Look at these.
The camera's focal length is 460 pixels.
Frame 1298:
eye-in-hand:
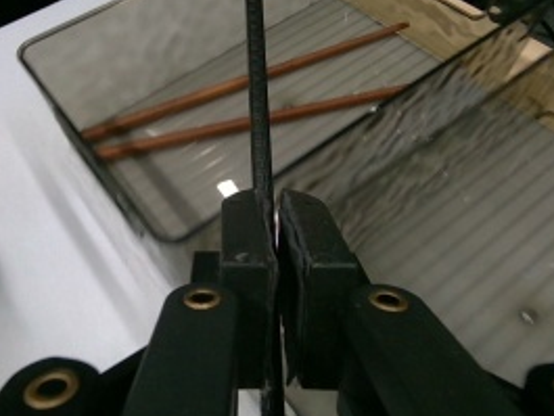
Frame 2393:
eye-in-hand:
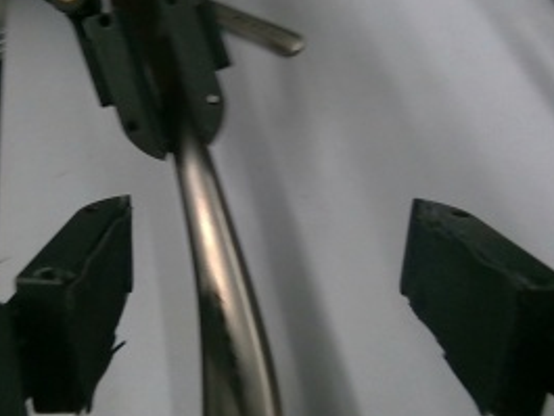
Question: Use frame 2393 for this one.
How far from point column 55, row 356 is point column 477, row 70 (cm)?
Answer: 19.7 centimetres

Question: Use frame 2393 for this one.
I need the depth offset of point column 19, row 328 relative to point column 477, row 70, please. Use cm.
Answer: -13.9 centimetres

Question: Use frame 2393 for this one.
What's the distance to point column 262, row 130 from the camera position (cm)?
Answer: 19.4 centimetres

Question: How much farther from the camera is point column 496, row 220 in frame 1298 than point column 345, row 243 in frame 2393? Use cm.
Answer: 9.3 centimetres

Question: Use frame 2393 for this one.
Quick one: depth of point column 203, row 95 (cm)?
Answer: 12.4 centimetres

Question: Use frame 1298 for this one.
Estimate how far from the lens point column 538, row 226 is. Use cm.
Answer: 26.3 centimetres

